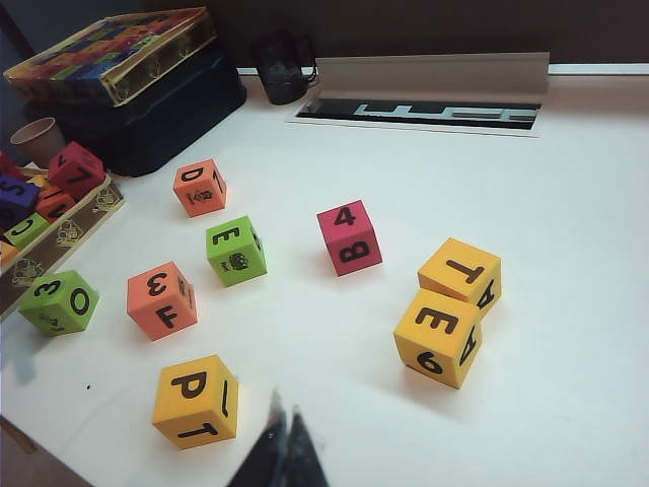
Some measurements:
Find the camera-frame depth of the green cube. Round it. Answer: Maybe 50 centimeters.
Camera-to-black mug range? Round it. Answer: The depth is 79 centimeters.
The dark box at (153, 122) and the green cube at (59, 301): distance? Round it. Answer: About 34 centimeters, straight-line.
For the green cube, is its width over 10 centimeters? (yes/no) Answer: no
